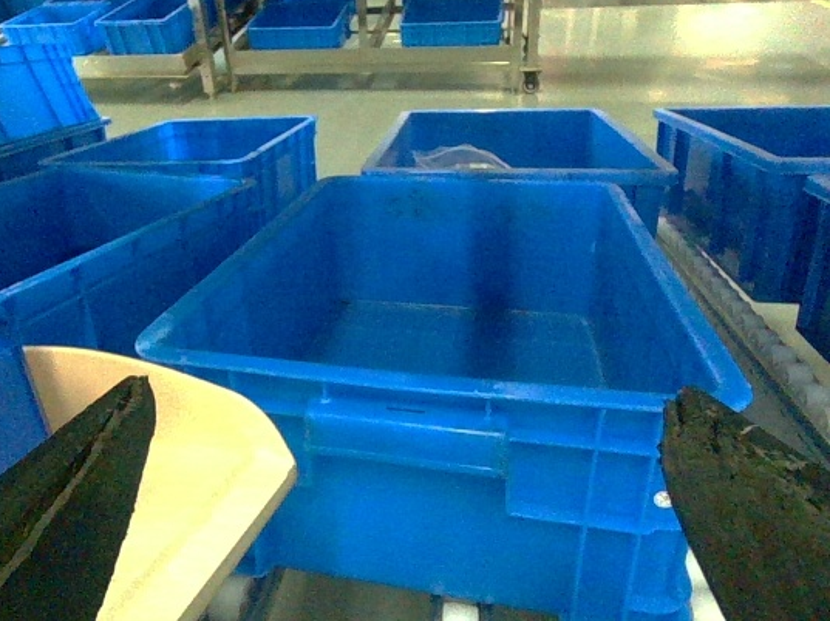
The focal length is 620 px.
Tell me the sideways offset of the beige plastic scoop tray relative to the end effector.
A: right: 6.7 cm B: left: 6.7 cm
B
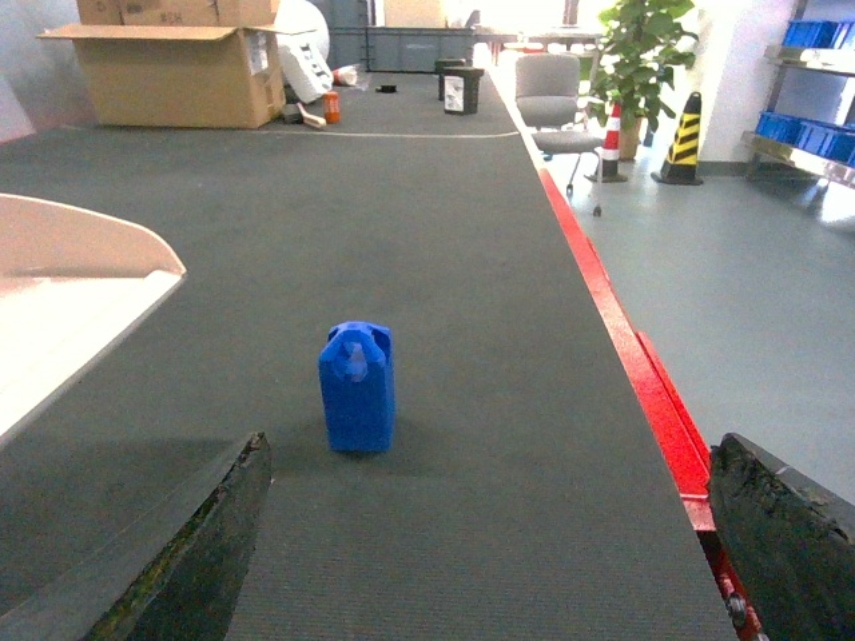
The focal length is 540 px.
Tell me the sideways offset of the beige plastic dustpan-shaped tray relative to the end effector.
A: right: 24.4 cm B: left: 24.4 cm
B
